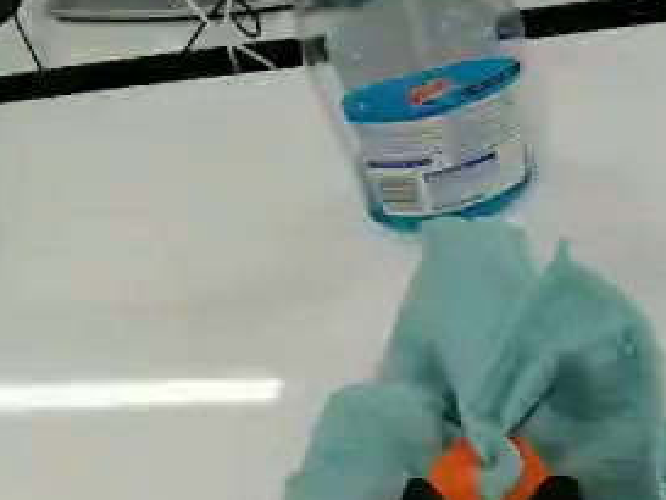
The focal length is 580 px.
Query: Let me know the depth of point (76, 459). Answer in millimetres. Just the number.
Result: 366
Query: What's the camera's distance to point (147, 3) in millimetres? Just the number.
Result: 574
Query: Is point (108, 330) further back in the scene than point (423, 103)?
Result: yes
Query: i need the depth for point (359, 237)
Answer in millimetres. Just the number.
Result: 396
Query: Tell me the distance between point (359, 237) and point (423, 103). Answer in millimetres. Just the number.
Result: 114
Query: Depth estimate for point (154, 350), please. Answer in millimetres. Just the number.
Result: 394
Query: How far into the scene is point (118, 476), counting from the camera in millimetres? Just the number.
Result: 351
